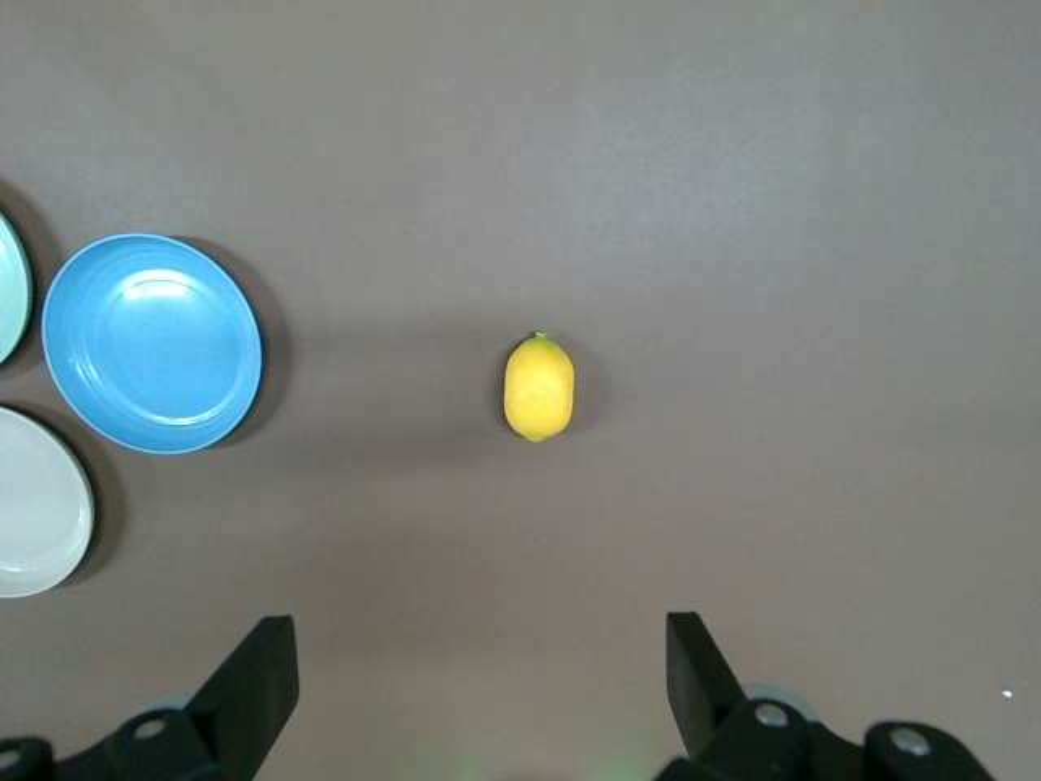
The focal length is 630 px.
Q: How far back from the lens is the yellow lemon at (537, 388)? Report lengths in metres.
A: 0.513 m
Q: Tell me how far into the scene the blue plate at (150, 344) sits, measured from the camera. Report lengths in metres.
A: 0.574 m
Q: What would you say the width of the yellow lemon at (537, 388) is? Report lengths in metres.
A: 0.060 m
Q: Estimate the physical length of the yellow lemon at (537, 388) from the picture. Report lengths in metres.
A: 0.093 m
